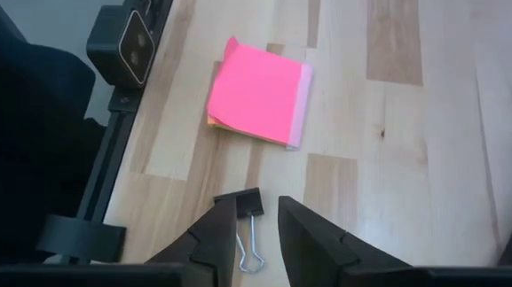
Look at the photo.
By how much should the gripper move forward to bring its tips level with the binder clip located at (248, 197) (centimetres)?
8.4 cm
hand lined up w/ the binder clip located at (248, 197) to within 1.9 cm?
Nope
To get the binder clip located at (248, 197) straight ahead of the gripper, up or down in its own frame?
Down
